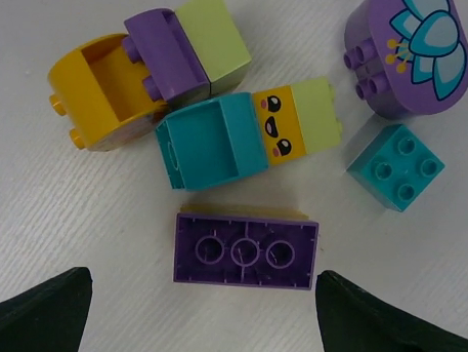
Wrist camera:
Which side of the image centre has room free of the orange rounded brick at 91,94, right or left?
right

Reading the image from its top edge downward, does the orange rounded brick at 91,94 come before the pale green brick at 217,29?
no

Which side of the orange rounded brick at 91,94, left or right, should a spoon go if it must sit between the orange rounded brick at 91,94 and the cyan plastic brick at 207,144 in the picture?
right

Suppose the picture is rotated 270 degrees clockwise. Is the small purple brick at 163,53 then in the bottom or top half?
bottom

